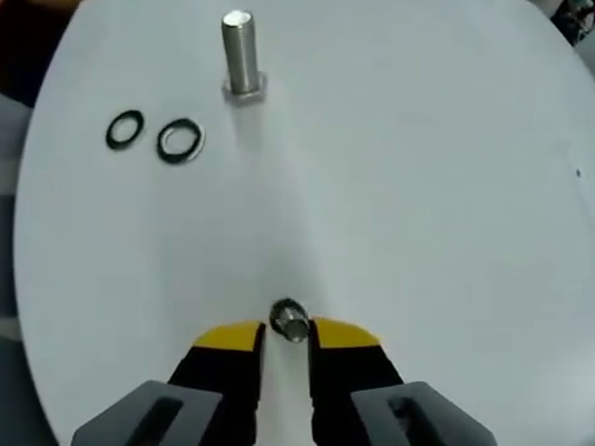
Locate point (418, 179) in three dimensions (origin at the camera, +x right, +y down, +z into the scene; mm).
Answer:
(84, -29, 175)

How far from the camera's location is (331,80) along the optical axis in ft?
0.627

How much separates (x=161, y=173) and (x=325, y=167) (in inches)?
4.22

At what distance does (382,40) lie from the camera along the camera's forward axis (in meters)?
0.212

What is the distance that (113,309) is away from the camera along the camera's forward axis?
0.137m

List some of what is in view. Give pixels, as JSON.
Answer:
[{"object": "small bolt", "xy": [290, 317]}]

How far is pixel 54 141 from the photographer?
161 mm

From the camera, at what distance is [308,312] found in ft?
0.485

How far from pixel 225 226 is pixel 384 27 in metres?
0.250

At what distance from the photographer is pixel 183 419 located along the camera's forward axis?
0.046 meters

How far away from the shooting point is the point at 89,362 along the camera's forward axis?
0.125 m

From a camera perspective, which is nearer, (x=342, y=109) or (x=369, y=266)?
(x=369, y=266)

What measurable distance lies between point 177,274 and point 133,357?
0.062m

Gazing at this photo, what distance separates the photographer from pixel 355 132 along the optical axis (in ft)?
0.590

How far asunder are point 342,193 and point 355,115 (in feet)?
0.204

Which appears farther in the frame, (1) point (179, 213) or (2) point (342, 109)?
(2) point (342, 109)

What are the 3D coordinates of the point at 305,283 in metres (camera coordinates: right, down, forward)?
(0.005, 0.034, 0.152)
